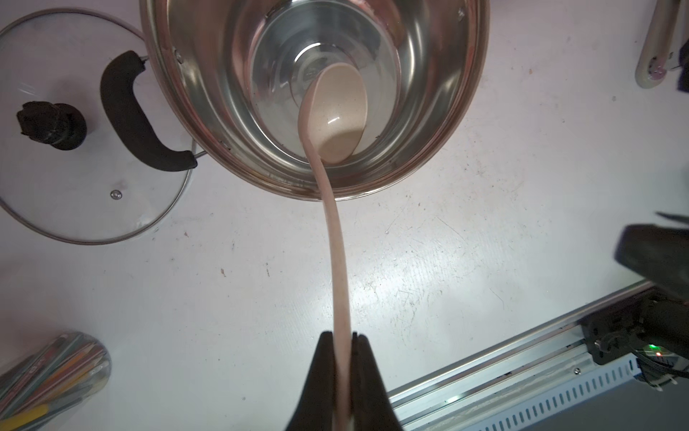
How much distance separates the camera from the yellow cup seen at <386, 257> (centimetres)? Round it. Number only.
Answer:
Not in the image.
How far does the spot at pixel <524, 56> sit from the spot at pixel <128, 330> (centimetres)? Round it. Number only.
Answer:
61
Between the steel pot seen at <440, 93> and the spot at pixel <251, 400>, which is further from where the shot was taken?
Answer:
spot at pixel <251, 400>
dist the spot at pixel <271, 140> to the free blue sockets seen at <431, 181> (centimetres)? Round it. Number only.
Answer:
Not in view.
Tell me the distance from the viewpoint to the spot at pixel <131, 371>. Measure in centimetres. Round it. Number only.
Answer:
31
